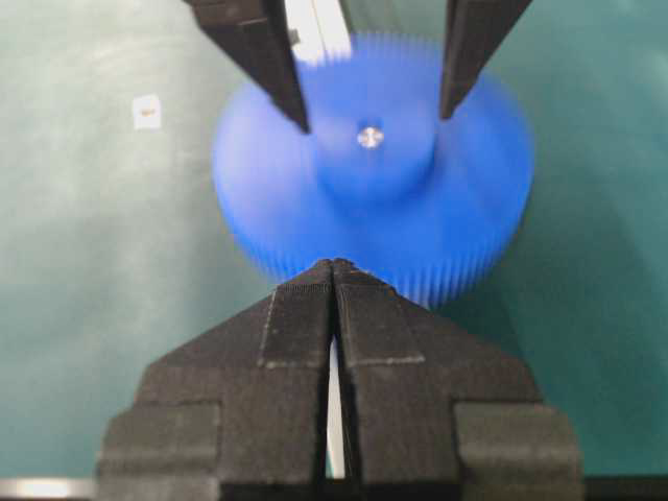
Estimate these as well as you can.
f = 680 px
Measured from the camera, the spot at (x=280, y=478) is 7.8cm away.
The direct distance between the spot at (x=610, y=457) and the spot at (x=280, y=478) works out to 26.0cm.
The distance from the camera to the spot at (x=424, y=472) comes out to 7.8cm.
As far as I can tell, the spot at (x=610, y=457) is 29.6cm from the camera.
